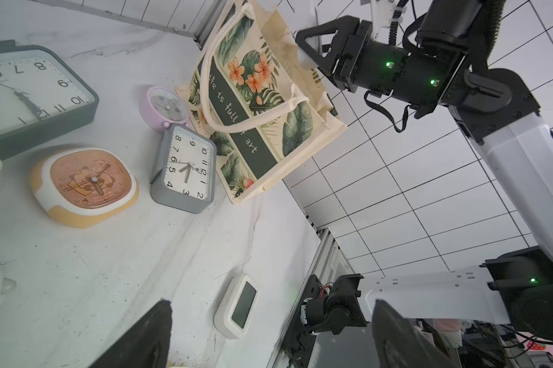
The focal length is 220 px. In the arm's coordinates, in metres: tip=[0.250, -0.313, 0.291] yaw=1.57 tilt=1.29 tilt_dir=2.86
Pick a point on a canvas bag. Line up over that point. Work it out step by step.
Canvas bag: at (257, 101)
Where the gripper would land: (95, 356)
Gap right in the picture ≈ 0.060 m
Gap up in the picture ≈ 0.337 m
Picture right, in the arm's axes = (cos(yaw), sin(yaw)) = (cos(1.57), sin(1.57)) = (0.001, 1.000)
Picture up, in the arm's axes = (-sin(yaw), cos(yaw)) = (-1.000, 0.001)
Move = gap right × picture right + gap up × picture up = 0.060 × (0.001, 1.000) + 0.337 × (-1.000, 0.001) = (-0.337, 0.060) m
Target = tip + move = (0.250, -0.313) + (-0.337, 0.060) = (-0.087, -0.253) m
Length of the move = √((-0.337)² + 0.060²) = 0.342 m
Already lined up (within 0.02 m)? 0.342 ≥ 0.02, so no
